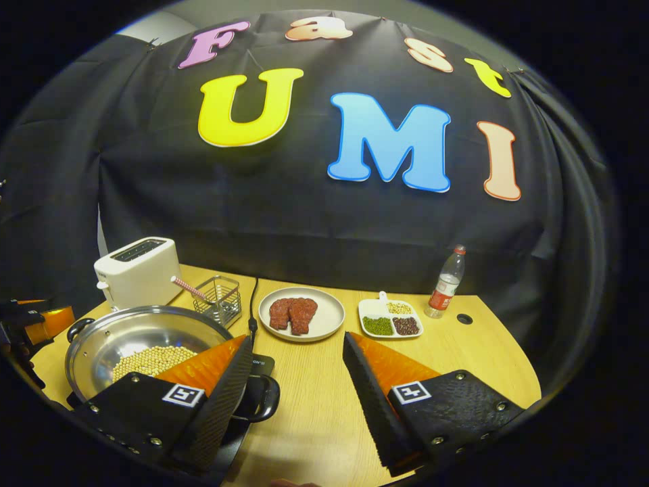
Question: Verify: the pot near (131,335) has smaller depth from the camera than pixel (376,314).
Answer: Yes.

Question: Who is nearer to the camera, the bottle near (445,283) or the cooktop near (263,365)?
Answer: cooktop

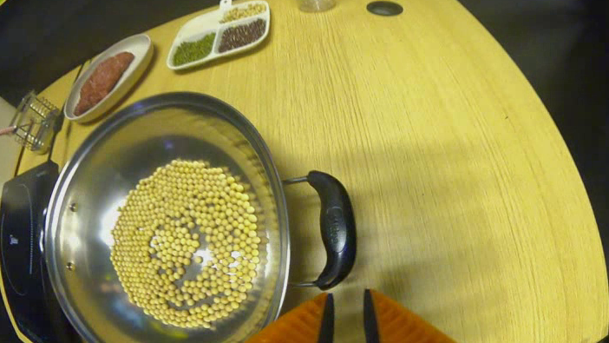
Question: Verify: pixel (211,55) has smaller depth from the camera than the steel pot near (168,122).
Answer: No.

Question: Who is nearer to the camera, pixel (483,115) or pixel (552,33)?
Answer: pixel (483,115)

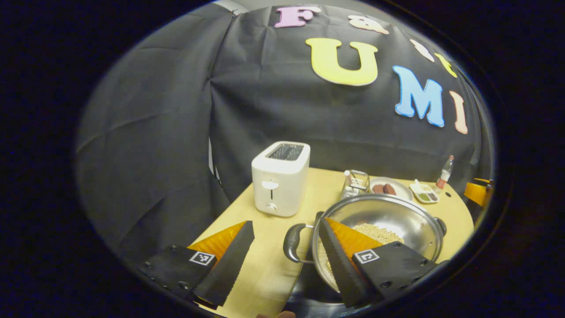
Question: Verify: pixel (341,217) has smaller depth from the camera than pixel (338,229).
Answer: No.

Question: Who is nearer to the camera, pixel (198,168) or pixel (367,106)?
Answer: pixel (367,106)

